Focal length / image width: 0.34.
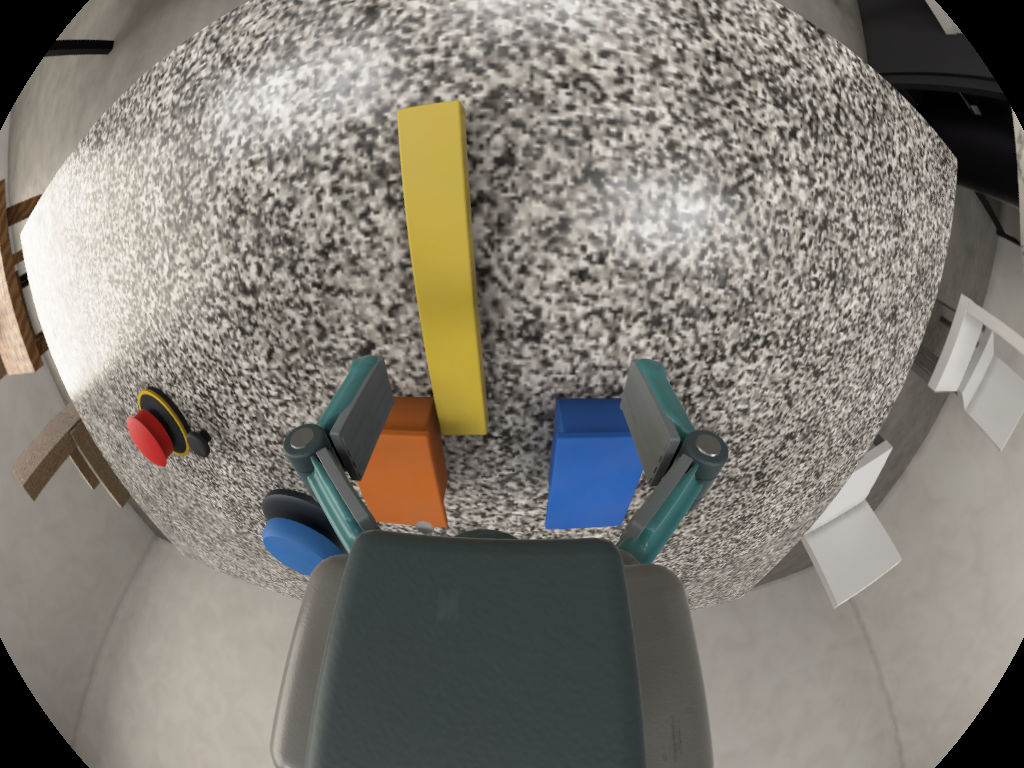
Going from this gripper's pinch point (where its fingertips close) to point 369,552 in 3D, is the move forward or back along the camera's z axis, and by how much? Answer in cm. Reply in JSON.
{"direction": "back", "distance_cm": 10.4}

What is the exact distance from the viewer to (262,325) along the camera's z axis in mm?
243

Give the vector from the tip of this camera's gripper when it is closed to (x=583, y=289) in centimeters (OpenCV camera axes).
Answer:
(5.2, -6.5, 9.5)

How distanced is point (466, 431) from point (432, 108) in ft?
0.759

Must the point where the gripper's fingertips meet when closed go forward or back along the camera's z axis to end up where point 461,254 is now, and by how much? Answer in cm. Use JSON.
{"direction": "forward", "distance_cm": 6.2}

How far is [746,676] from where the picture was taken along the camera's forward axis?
70.31 inches

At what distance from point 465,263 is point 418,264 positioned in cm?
3.0

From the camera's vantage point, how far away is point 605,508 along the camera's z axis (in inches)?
10.76

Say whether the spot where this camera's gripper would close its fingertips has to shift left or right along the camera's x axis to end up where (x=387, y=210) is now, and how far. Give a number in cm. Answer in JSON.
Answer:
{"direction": "left", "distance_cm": 8.1}

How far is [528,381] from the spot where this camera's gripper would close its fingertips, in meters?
0.138

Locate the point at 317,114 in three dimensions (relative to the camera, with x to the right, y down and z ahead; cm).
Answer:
(-13.3, -18.4, 15.7)

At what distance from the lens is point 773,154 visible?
0.536ft

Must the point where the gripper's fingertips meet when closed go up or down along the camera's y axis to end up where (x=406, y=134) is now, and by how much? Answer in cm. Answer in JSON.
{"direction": "up", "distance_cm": 14.3}

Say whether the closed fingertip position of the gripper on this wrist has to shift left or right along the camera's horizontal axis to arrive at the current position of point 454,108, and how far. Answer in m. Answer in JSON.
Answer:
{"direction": "left", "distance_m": 0.030}

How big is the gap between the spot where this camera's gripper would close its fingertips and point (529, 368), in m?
0.132

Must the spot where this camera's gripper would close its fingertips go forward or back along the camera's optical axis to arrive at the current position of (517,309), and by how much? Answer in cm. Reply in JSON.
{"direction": "forward", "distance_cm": 10.4}

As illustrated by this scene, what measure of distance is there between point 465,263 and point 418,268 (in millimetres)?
30

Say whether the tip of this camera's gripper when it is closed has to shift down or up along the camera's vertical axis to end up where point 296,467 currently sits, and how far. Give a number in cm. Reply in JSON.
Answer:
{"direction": "down", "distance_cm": 2.7}

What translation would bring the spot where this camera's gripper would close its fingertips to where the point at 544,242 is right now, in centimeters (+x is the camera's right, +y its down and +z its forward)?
(2.4, -9.2, 7.8)

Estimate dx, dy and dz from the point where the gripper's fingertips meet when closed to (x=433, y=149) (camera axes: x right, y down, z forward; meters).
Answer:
(-0.043, -0.133, 0.026)
